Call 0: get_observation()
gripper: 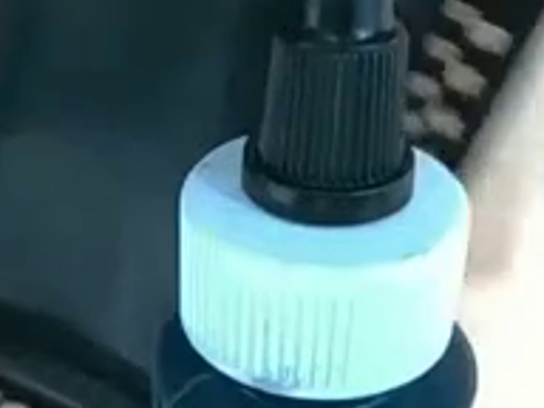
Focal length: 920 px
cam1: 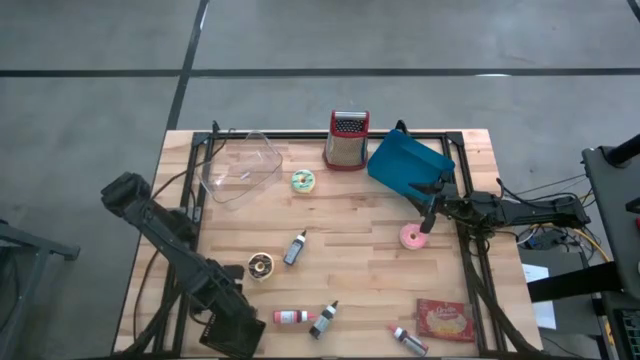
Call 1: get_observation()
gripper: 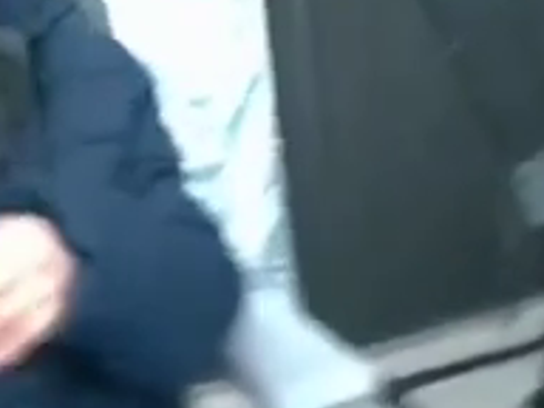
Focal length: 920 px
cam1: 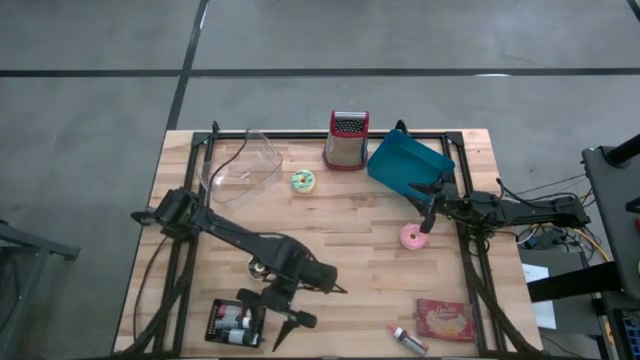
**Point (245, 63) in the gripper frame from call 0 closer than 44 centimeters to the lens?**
Yes

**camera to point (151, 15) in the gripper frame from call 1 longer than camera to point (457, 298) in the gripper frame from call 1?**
No

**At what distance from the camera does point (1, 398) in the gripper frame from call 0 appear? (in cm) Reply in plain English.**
Looks like 21.1 centimeters.

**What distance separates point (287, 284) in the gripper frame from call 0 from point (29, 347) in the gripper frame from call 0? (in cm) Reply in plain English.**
Roughly 15.1 centimeters in a straight line.

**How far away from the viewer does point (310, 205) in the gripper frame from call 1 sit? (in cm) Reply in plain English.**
I'd say 237.8 centimeters.

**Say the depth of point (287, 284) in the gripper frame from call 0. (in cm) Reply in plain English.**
About 7.9 centimeters from the camera.

